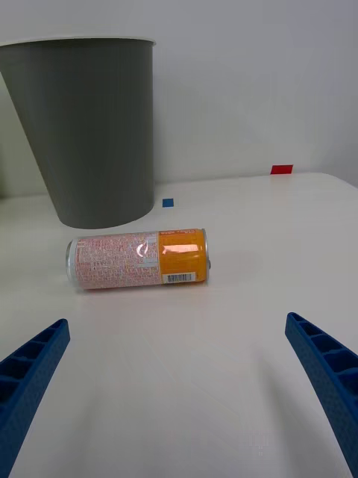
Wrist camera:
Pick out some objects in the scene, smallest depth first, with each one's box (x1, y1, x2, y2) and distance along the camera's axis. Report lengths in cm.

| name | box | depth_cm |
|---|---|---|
| orange beverage can | [66, 229, 210, 289] | 27.0 |
| gray trash bin | [0, 38, 154, 229] | 33.3 |
| blue tape square | [163, 198, 174, 208] | 49.3 |
| red tape piece | [271, 164, 293, 175] | 58.6 |

